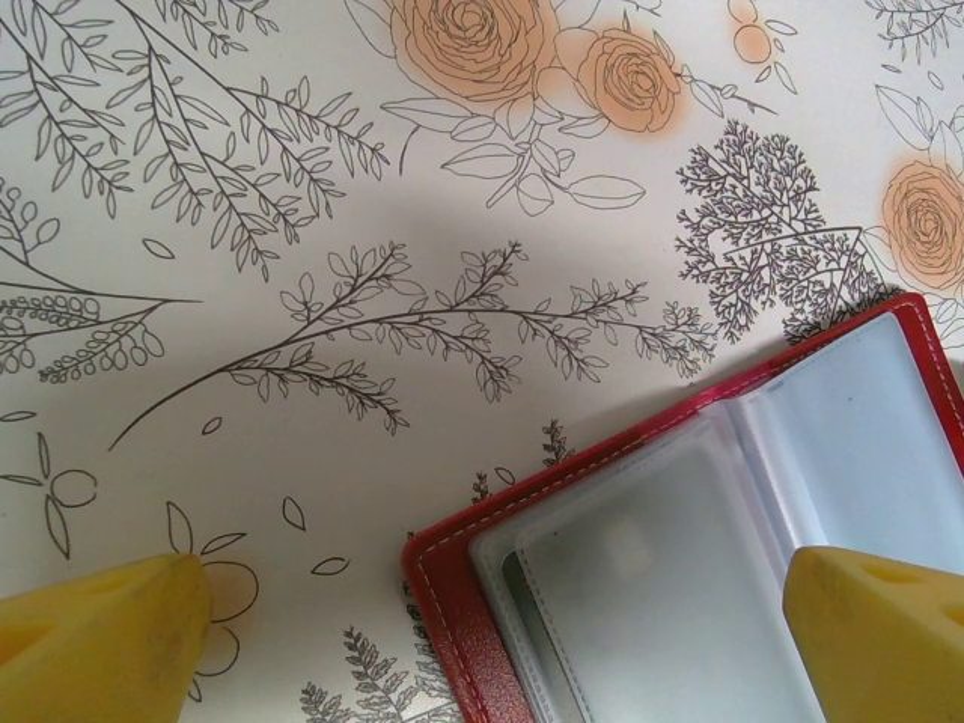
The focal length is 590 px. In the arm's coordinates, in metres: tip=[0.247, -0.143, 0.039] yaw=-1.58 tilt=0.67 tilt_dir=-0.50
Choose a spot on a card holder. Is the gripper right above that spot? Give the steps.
Card holder: pixel (452, 594)
Going straight down, the gripper lands at: (462, 555)
Gap right in the picture ≈ -0.002 m
Gap up in the picture ≈ -0.007 m
Picture right, in the arm's axes = (cos(yaw), sin(yaw)) = (cos(-1.58), sin(-1.58)) = (-0.009, -1.000)
Picture up, in the arm's axes = (-sin(yaw), cos(yaw)) = (1.000, -0.009)
Move = gap right × picture right + gap up × picture up = -0.002 × (-0.009, -1.000) + (-0.007) × (1.000, -0.009) = (-0.007, 0.002) m
Target = tip + move = (0.247, -0.143) + (-0.007, 0.002) = (0.240, -0.141) m
Distance to move = √((-0.007)² + 0.002²) = 0.007 m
Lined up (within 0.02 m)? 0.007 < 0.02, so yes
